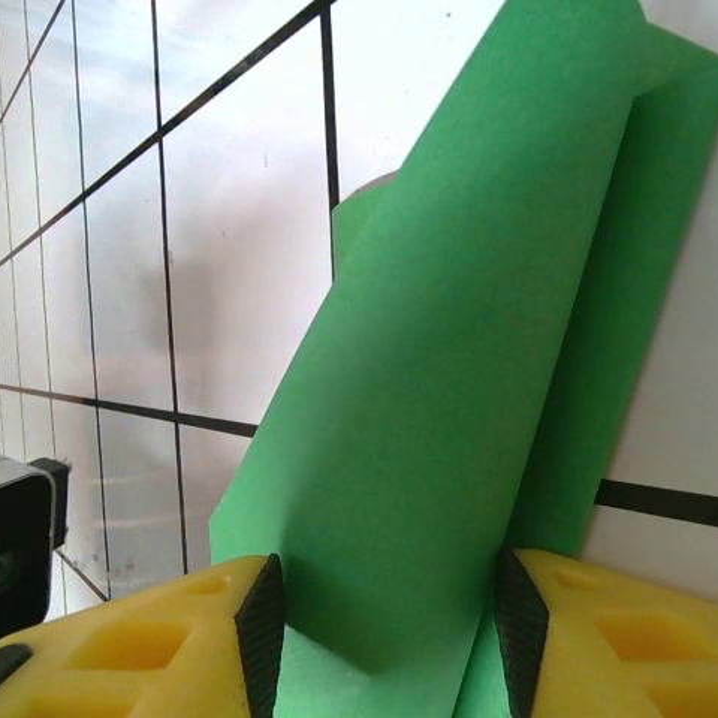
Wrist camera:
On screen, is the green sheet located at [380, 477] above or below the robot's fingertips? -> above
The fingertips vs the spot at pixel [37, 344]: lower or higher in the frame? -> lower
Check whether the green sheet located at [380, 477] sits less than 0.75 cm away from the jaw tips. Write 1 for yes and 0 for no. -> 0
